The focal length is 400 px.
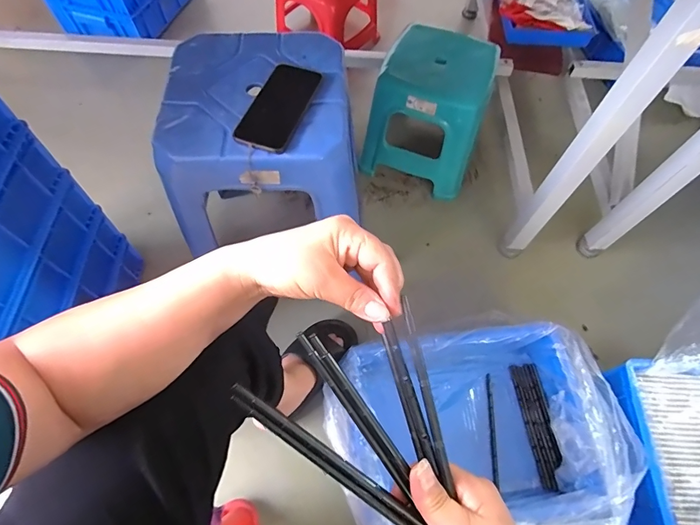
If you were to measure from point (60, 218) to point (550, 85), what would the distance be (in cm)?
133.1

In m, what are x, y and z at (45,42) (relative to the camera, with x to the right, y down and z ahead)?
(-0.834, -0.602, 1.087)

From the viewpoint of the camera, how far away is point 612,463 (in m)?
0.642

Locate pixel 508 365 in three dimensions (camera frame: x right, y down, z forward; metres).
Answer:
(0.337, 0.219, 0.845)

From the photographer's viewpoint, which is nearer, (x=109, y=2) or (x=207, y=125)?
(x=207, y=125)

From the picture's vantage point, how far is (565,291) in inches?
37.31

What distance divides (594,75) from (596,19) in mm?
273

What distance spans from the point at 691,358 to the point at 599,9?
108.0cm

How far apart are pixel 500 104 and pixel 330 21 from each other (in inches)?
21.02

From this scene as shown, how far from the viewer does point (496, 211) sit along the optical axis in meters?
0.988

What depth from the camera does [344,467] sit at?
0.947ft

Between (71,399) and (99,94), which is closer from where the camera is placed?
(71,399)

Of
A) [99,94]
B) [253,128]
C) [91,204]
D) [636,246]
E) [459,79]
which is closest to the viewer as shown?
[253,128]

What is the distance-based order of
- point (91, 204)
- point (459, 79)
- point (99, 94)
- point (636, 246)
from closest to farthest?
point (91, 204)
point (459, 79)
point (636, 246)
point (99, 94)

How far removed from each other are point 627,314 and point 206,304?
978 mm

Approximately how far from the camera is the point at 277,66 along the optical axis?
615mm

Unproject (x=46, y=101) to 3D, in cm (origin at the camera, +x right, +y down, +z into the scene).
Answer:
(-86.6, -45.9, 113.3)

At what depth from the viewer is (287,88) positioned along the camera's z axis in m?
0.581

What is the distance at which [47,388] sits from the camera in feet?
0.982

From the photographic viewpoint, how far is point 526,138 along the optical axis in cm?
127.8

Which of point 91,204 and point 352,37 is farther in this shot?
point 352,37

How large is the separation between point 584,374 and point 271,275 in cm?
67.4

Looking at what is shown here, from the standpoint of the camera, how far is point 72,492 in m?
0.356
